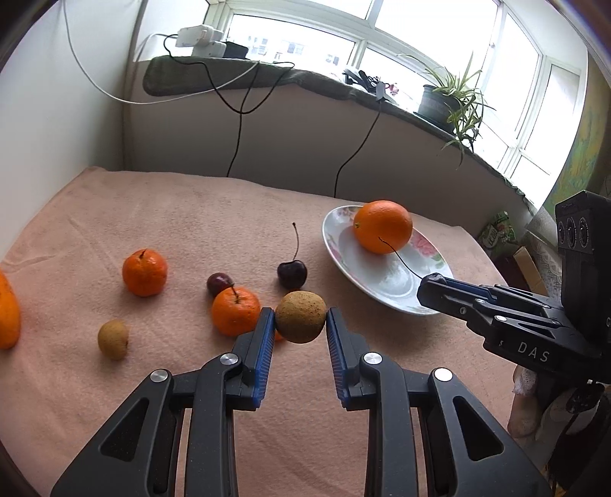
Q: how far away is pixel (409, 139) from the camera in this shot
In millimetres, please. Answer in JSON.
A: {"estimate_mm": 461}
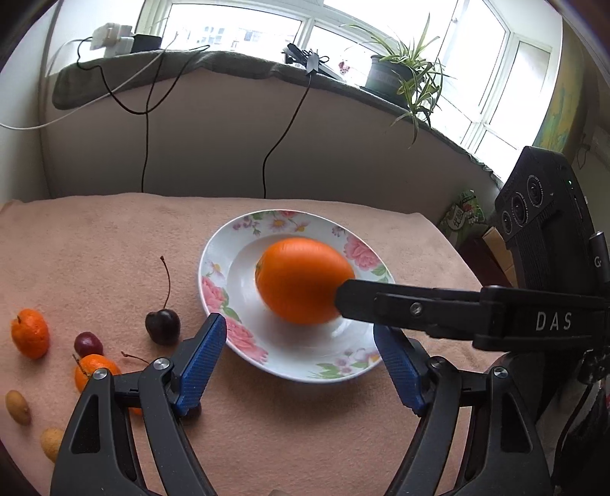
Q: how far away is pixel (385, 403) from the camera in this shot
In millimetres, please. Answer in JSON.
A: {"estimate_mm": 152}
